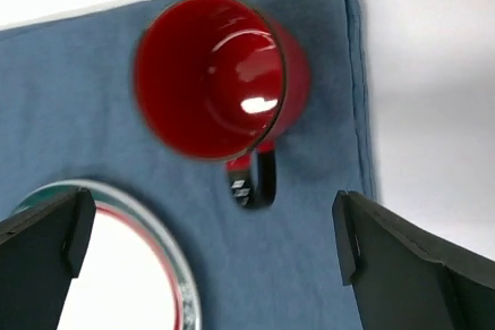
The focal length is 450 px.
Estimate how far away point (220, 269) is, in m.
0.330
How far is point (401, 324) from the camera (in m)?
0.097
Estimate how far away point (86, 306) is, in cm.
37.6
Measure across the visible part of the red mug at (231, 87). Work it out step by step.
Real span: about 8.5 cm
Edge pixels: (179, 152), (281, 28)
Span in pixels = sqrt((281 - 179)^2 + (152 - 28)^2) = 161 px
